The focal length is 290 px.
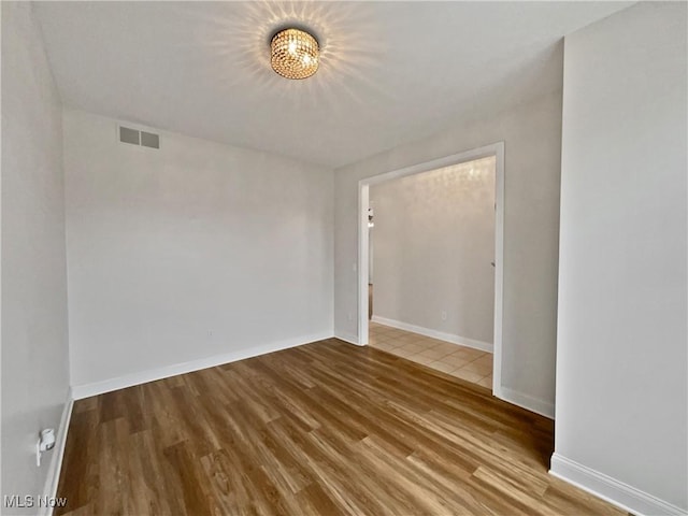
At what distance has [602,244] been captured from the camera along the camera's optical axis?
156 cm

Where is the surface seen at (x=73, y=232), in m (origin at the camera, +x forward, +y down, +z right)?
(2.56, -0.22, -2.40)

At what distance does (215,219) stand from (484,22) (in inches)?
118

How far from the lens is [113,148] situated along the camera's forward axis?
2.73m

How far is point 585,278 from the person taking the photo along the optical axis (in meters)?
1.62

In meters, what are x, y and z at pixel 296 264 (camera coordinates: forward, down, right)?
(4.06, 0.10, -0.67)

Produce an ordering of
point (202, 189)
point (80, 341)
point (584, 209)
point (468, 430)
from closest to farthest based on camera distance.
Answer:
point (584, 209)
point (468, 430)
point (80, 341)
point (202, 189)

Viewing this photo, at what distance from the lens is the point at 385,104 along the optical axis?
247 cm

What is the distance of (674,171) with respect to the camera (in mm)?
1368

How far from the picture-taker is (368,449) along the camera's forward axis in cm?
193

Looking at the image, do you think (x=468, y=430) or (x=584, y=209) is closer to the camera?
(x=584, y=209)

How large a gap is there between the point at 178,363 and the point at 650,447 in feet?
12.2

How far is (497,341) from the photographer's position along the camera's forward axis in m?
2.67

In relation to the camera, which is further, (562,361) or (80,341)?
(80,341)

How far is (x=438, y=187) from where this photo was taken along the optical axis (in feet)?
14.5

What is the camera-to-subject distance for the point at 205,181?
326 centimetres

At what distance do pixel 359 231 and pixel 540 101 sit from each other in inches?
93.9

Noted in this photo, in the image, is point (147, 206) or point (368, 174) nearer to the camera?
point (147, 206)

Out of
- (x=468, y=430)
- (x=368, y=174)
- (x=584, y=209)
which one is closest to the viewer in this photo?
(x=584, y=209)

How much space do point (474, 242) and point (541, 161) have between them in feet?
5.76

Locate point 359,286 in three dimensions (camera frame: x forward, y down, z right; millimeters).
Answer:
(4074, 403, 220)

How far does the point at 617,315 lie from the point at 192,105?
10.9 ft

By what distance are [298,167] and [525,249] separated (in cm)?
295
